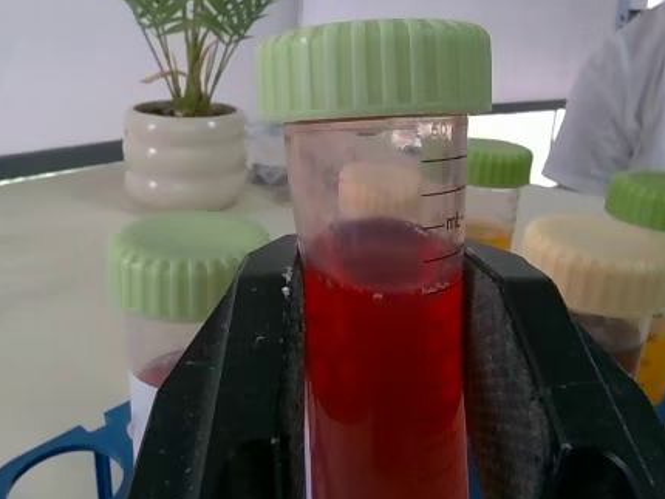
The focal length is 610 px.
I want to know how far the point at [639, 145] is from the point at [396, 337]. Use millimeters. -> 878 mm.
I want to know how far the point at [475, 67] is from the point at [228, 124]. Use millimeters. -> 423 mm.
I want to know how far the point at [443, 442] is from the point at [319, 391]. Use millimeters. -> 19 mm.
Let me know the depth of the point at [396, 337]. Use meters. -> 0.084 m.
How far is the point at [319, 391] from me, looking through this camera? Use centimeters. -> 9.1 cm.
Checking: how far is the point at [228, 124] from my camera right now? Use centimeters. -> 48.1 cm.
